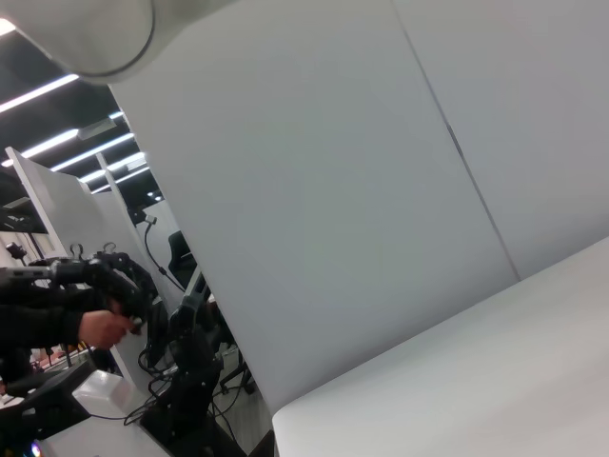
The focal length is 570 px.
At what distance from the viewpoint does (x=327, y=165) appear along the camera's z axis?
781mm

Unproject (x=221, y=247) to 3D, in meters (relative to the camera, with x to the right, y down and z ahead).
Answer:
(-0.116, 0.021, 0.750)

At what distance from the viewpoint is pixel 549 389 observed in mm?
434

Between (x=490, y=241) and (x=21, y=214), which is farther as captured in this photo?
(x=21, y=214)

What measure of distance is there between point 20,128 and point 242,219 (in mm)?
4064

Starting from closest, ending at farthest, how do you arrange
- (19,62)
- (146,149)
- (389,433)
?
(389,433)
(146,149)
(19,62)

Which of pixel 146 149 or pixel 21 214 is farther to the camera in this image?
pixel 21 214

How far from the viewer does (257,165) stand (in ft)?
2.510

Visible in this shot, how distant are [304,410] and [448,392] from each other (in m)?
0.199

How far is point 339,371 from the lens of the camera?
2.471 feet

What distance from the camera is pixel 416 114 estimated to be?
2.629 feet

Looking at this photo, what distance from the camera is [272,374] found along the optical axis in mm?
741

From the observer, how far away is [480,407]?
459 millimetres

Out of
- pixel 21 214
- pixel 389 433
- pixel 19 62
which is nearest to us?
pixel 389 433

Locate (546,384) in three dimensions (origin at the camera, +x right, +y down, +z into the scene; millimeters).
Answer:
(181, 117, 445)

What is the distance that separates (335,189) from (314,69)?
0.166m

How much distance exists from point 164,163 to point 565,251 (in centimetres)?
56.5

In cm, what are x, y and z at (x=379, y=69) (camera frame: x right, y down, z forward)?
(9.5, -22.3, 79.6)

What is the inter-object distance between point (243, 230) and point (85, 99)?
3.919 metres

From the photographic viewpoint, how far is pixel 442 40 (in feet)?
2.638

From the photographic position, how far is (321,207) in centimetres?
77.6

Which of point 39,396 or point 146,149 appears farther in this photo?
point 39,396

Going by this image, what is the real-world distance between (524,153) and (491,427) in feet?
1.630
